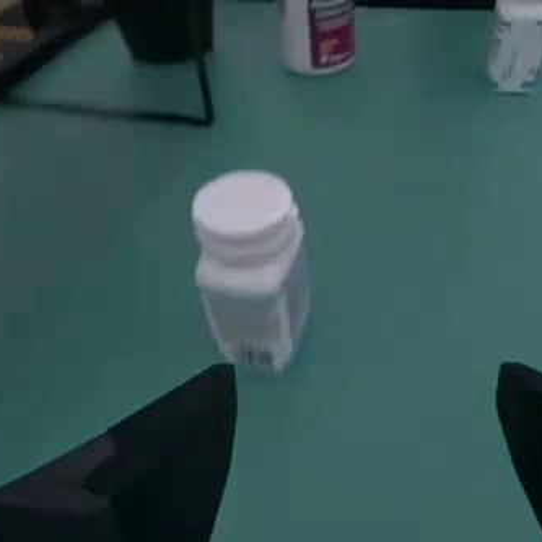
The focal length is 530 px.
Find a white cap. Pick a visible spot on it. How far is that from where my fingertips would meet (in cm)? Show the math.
Where the fingertips would meet: at (369, 390), depth: about 11.0 cm
White cap: at (243, 207), depth: about 20.1 cm
Ahead = object depth - fingertip depth = 20.1 - 11.0 = 9.1 cm
Right of the fingertips: about -3.9 cm
Down from the fingertips: about -5.4 cm
Distance = sqrt(ahead^2 + right^2 + down^2) = sqrt(9.1^2 + (-3.9)^2 + (-5.4)^2) = 11.3 cm
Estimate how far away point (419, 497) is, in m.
0.205
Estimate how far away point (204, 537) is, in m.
0.087
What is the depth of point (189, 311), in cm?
27.7
